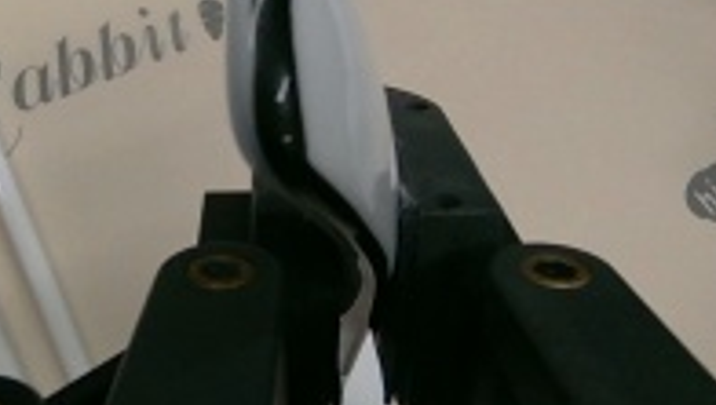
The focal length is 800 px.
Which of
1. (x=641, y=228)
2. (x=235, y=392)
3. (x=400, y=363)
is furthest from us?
(x=641, y=228)

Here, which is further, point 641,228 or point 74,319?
point 641,228

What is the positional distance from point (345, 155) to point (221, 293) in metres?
0.018

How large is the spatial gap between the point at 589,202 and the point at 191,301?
0.740 ft

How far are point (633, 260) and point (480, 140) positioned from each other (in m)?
0.067

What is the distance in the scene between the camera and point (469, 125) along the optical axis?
0.874 feet

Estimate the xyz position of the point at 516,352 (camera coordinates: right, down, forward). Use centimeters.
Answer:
(1.4, 1.3, 7.3)

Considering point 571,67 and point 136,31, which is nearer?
point 136,31

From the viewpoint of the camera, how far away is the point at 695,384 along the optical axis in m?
0.065

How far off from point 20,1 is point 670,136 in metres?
0.232

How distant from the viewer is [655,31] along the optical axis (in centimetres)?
32.1

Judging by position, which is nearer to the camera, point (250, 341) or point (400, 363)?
point (250, 341)

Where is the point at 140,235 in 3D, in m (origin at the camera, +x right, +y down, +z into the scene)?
(-0.058, 0.009, 0.208)

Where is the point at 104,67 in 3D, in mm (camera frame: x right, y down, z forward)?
(-72, -38, 219)

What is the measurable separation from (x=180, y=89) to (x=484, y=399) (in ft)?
0.542

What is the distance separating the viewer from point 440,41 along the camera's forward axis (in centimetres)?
27.4

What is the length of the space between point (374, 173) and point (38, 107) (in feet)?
0.503

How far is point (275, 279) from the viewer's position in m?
0.075

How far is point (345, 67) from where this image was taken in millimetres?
80

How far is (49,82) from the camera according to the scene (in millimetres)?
210

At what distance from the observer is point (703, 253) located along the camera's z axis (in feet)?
0.952

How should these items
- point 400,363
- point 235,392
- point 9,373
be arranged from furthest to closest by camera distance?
point 9,373 > point 400,363 > point 235,392

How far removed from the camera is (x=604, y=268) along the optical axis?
80 mm
